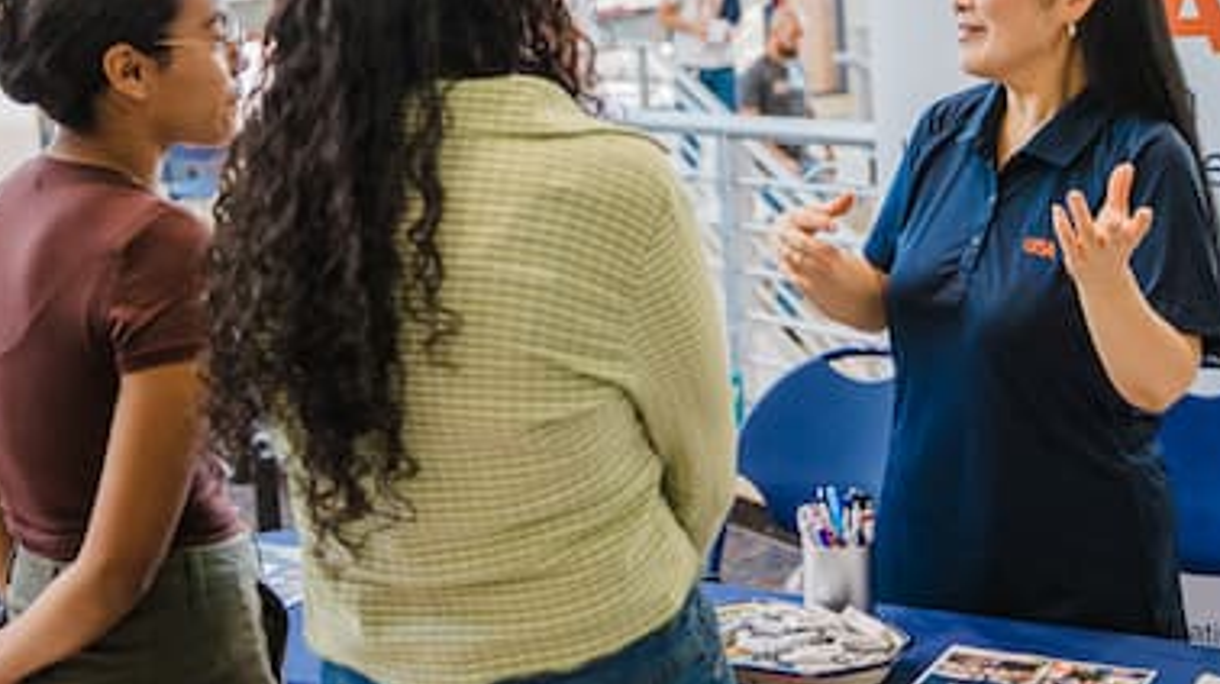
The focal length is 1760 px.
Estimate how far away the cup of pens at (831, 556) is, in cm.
195.5
